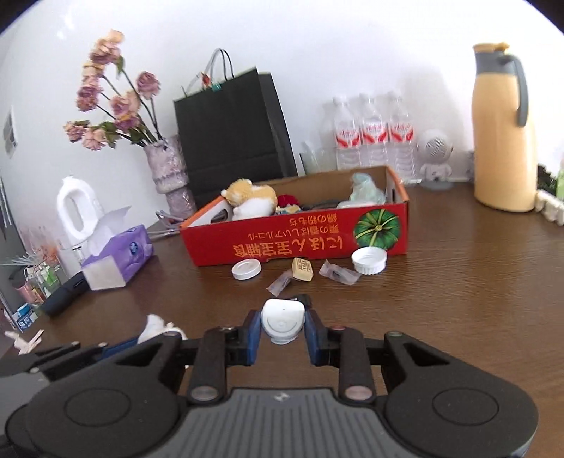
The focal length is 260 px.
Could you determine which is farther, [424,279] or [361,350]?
[424,279]

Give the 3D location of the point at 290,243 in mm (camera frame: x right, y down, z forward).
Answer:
(11, 18, 343)

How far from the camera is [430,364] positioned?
66 mm

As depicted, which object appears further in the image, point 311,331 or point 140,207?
point 140,207

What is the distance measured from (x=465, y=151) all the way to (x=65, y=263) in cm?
211.3

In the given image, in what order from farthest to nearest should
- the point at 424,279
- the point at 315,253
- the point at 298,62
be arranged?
the point at 298,62
the point at 315,253
the point at 424,279

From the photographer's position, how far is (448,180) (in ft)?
1.701

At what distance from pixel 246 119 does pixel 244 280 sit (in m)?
0.370

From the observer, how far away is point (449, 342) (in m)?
0.171

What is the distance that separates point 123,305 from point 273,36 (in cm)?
67.3

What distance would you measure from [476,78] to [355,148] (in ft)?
1.059

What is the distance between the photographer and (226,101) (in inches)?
21.27

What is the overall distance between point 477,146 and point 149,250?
68.8 cm

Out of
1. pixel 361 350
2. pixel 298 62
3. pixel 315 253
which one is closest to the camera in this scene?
pixel 361 350

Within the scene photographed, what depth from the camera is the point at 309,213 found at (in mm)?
317

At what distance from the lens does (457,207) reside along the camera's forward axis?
40.2 cm

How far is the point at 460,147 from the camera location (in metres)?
0.517

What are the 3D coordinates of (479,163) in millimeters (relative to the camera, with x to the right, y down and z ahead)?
(371, -135, 384)

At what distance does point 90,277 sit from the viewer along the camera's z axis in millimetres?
393

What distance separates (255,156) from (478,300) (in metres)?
0.503

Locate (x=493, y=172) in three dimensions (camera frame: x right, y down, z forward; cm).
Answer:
(37.6, -11.2, 35.1)

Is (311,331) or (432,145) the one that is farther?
(432,145)

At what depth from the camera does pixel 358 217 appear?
302 mm
